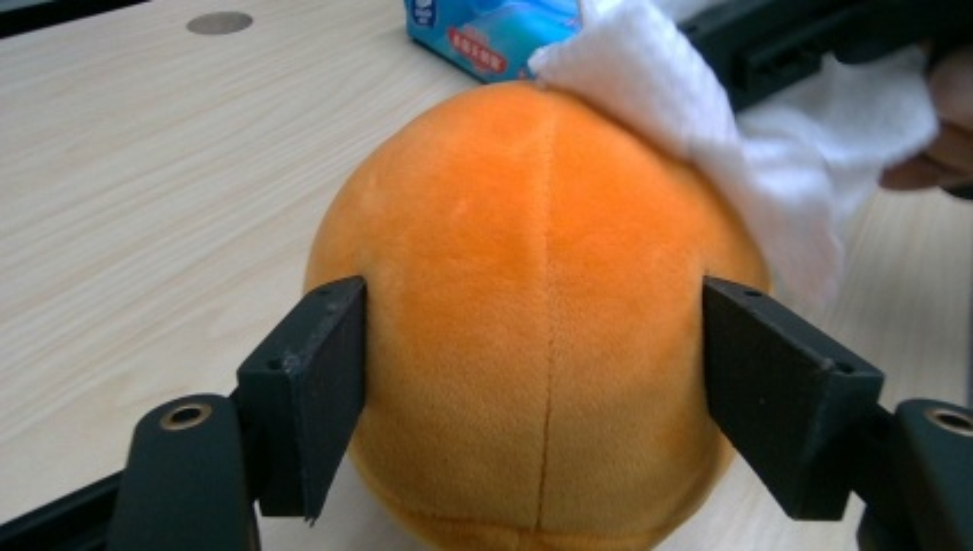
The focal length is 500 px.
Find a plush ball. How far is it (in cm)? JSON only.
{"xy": [531, 235], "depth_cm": 7.9}
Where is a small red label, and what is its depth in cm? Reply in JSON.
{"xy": [466, 42], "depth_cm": 32.9}
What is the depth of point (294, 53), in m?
0.37
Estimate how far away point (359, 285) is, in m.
0.08
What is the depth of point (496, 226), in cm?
8.0
